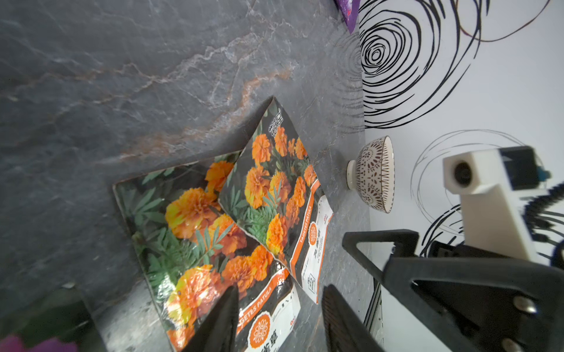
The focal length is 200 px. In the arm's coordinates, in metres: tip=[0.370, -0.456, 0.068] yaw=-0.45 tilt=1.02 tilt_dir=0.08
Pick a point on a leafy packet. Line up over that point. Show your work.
Leafy packet: at (198, 255)
Where the gripper would land: (212, 261)
Error right in the picture ~ -0.008 m
Error up in the picture ~ 0.005 m
Picture right, in the arm's axes = (cos(yaw), sin(yaw)) = (cos(-0.45), sin(-0.45)) = (0.900, -0.435)
Picture up, in the arm's axes = (-sin(yaw), cos(yaw)) = (0.435, 0.900)
Move = error right * picture right + error up * picture up = -0.008 * (0.900, -0.435) + 0.005 * (0.435, 0.900) = (-0.005, 0.008) m
Target = tip + move = (0.370, -0.456) + (-0.005, 0.008) = (0.365, -0.448) m
Distance to move = sqrt((-0.005)**2 + 0.008**2) = 0.009 m
Lined up already (within 0.02 m)? 0.009 < 0.02, so yes
